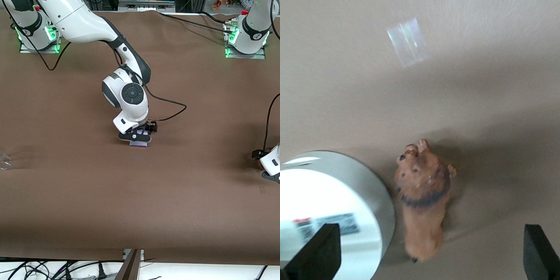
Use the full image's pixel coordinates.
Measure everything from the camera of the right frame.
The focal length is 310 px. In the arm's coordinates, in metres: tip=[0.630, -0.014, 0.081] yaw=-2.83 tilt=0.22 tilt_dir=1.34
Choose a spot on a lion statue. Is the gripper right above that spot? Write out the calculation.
Lion statue: at (424, 207)
Going straight down, the gripper lands at: (441, 202)
Error right in the image ≈ -0.009 m
Error up in the image ≈ -0.001 m
Image right, in the arm's axes = (cos(yaw), sin(yaw)) = (cos(-2.83), sin(-2.83)) = (-0.952, -0.307)
Image up, in the arm's axes = (-sin(yaw), cos(yaw)) = (0.307, -0.952)
Move = error right · image right + error up · image up = -0.009 · (-0.952, -0.307) + (-0.001) · (0.307, -0.952) = (0.008, 0.004) m
Goal = tip + move = (0.630, -0.014) + (0.008, 0.004) = (0.638, -0.010) m
Length of the move = √(0.008² + 0.004²) = 0.009 m
Lined up (within 0.02 m)? 0.009 < 0.02, so yes
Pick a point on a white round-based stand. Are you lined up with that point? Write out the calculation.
White round-based stand: at (315, 219)
Going straight down, the gripper lands at: (441, 202)
Error right in the image ≈ -0.106 m
Error up in the image ≈ -0.039 m
Image right, in the arm's axes = (cos(yaw), sin(yaw)) = (cos(-2.83), sin(-2.83)) = (-0.952, -0.307)
Image up, in the arm's axes = (-sin(yaw), cos(yaw)) = (0.307, -0.952)
Move = error right · image right + error up · image up = -0.106 · (-0.952, -0.307) + (-0.039) · (0.307, -0.952) = (0.089, 0.070) m
Goal = tip + move = (0.630, -0.014) + (0.089, 0.070) = (0.719, 0.056) m
Length of the move = √(0.089² + 0.070²) = 0.113 m
Lined up (within 0.02 m)? 0.113 ≥ 0.02, so no
